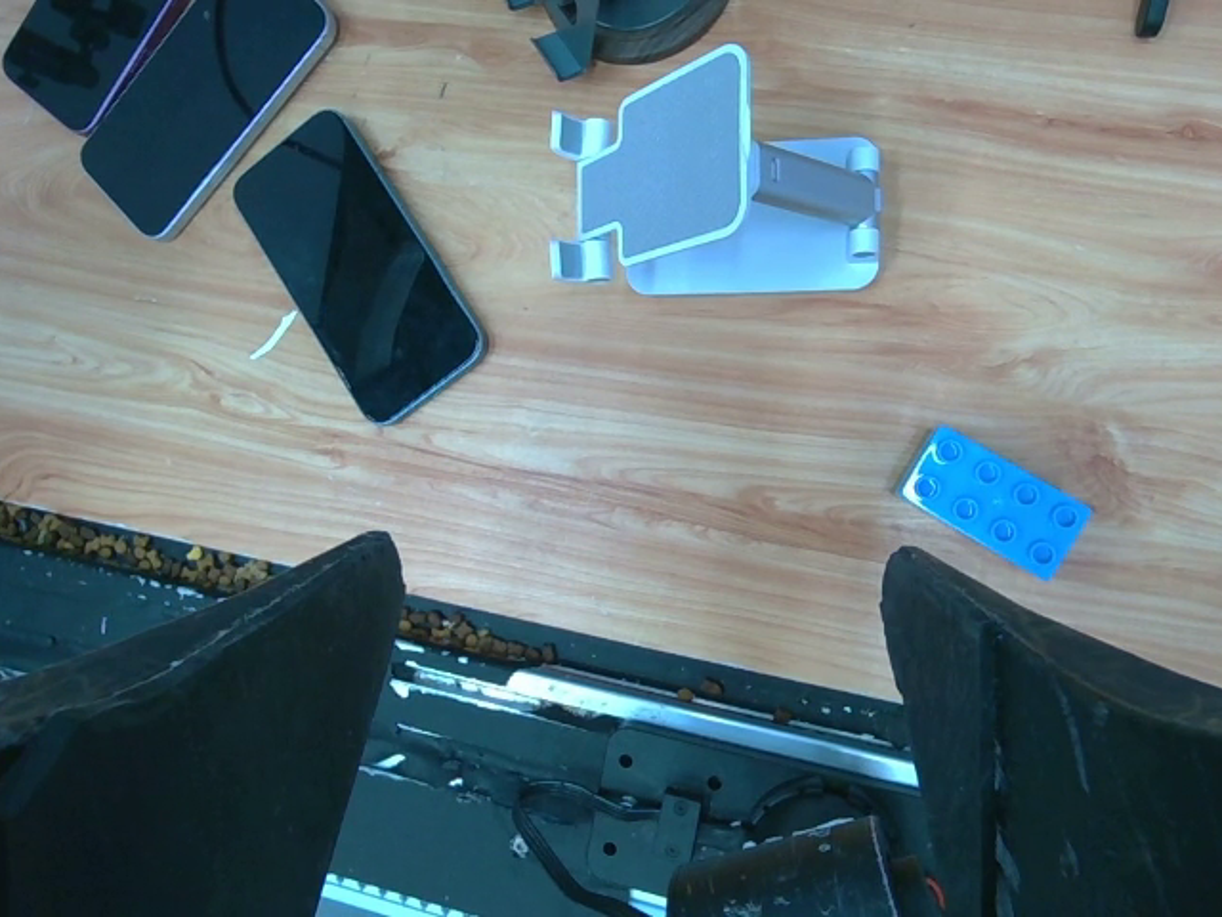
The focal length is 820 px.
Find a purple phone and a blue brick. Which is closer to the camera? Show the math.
Purple phone: at (84, 42), depth: about 41.8 cm
Blue brick: at (1012, 511), depth: about 30.6 cm
Comparison: 30.6 < 41.8
Answer: blue brick
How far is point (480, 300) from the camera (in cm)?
38.7
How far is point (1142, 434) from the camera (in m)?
0.335
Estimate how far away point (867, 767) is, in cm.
34.9
